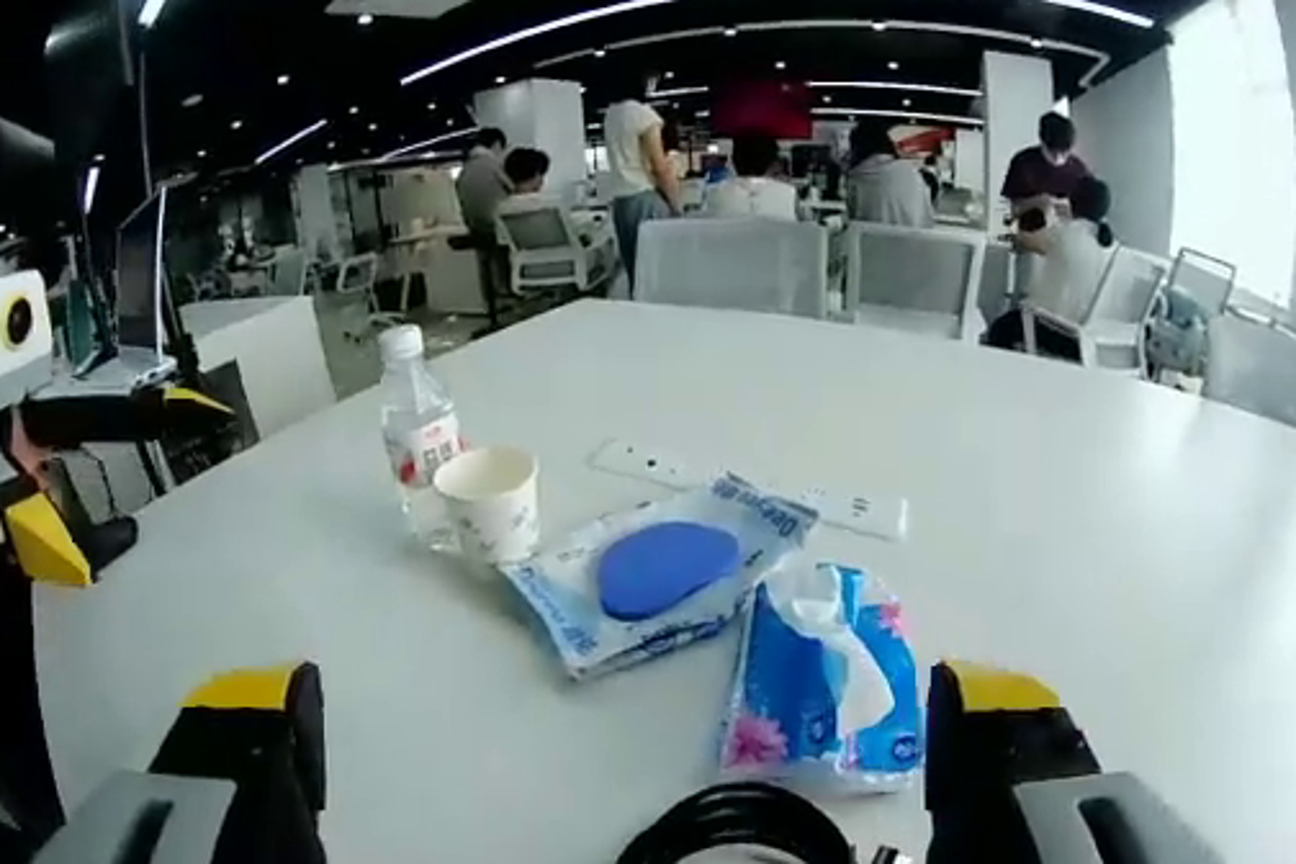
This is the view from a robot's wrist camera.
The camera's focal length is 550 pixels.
Input: Compute the depth of the white power strip in camera coordinates. A rough figure will do.
Output: 43 cm.
Input: Locate a blue tissue pack and estimate the distance from the camera (cm).
Output: (x=831, y=677), 23 cm
Input: Locate the paper cup and estimate the distance from the camera (cm).
Output: (x=489, y=500), 35 cm
